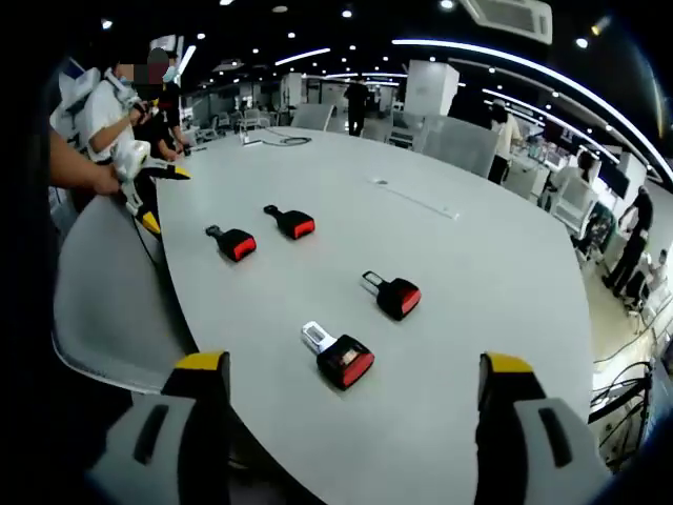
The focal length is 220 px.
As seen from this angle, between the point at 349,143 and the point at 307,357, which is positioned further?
the point at 349,143

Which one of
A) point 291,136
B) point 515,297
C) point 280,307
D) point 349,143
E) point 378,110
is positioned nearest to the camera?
point 280,307

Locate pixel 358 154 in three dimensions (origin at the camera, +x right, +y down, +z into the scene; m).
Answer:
(0.064, -0.461, 0.915)

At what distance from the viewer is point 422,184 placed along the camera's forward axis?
670 millimetres

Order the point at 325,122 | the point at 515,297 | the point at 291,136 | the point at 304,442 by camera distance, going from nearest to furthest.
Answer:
1. the point at 304,442
2. the point at 515,297
3. the point at 291,136
4. the point at 325,122

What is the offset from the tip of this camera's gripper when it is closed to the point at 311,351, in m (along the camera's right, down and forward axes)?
(-0.041, 0.047, 0.114)

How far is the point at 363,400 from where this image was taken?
198 mm

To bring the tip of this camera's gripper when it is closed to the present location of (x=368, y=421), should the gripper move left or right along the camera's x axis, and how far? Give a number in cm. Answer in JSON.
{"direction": "right", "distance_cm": 2.1}

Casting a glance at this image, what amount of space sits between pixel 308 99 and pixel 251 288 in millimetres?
7029

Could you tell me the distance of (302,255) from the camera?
0.37 metres

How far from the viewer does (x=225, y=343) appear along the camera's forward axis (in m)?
0.23

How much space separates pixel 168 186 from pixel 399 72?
6531mm

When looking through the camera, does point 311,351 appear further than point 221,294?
No

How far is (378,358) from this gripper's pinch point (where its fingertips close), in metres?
0.13

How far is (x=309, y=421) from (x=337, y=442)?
0.116ft

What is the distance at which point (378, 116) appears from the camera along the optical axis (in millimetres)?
5081

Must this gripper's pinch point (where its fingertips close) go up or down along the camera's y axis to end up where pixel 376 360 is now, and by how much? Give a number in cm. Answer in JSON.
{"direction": "down", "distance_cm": 5.6}

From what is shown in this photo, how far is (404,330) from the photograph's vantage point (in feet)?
0.88

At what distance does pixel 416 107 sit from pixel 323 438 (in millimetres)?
5440

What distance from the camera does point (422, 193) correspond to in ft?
2.02

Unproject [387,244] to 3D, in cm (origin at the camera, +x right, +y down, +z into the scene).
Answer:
(8.0, -2.4, 40.3)

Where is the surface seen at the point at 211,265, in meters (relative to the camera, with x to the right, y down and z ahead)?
(-0.226, 0.014, 0.334)

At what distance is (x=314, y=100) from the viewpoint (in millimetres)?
5316

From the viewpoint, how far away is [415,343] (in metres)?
0.25

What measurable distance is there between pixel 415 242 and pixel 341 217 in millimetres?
165

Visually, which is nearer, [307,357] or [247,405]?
[247,405]

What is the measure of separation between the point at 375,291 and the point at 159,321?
329 millimetres
